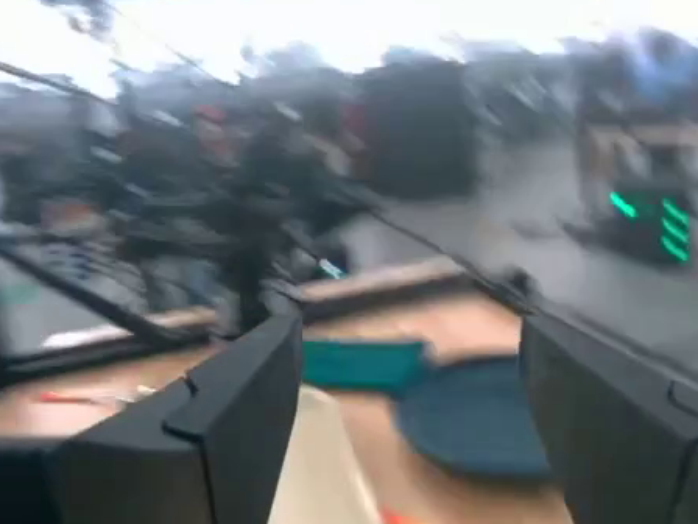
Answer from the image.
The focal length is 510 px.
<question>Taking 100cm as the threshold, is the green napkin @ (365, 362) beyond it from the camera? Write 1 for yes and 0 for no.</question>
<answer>0</answer>
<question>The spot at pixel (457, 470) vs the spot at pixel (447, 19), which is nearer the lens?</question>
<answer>The spot at pixel (457, 470)</answer>
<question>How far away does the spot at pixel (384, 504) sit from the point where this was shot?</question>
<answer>39.3cm</answer>
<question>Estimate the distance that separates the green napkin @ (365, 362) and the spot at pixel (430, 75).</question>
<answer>241.5cm</answer>
